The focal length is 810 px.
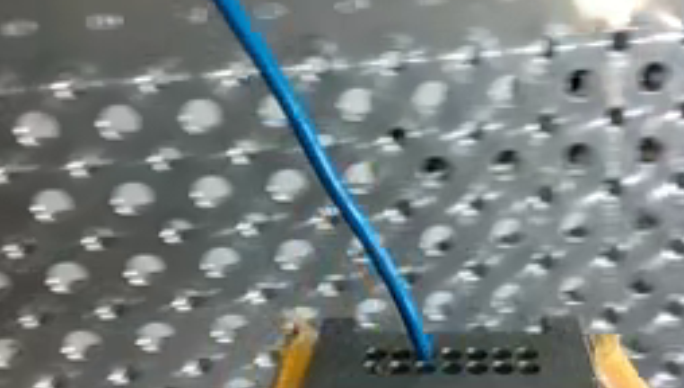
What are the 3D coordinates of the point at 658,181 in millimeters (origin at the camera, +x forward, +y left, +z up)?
(222, -89, 4)

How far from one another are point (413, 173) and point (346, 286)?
3.8 centimetres

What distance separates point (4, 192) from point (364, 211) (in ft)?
0.303

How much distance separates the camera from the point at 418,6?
20.9cm

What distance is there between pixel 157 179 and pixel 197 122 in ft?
0.061

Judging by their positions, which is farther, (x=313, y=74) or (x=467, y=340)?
(x=313, y=74)

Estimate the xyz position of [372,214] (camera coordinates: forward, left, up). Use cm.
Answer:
(22.4, -0.8, -0.6)

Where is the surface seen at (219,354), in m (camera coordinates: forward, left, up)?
(0.234, 0.035, -0.046)

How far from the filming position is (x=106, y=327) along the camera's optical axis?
23.1cm

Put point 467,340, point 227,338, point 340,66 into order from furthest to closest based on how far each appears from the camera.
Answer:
1. point 227,338
2. point 340,66
3. point 467,340

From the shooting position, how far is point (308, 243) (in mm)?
226

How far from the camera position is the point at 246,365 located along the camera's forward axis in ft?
0.771

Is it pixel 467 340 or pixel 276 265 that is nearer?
pixel 467 340

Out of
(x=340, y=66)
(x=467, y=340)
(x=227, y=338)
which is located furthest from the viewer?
(x=227, y=338)

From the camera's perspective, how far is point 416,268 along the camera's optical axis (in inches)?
8.97

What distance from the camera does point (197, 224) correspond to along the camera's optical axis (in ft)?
0.735

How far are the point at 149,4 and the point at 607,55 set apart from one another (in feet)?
0.384

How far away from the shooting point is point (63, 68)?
0.699ft

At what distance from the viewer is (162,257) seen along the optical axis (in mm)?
226

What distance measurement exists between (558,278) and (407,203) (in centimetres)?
5.0

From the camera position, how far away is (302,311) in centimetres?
23.1

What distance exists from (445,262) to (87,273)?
0.097m

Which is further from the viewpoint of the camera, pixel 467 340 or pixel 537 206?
pixel 537 206
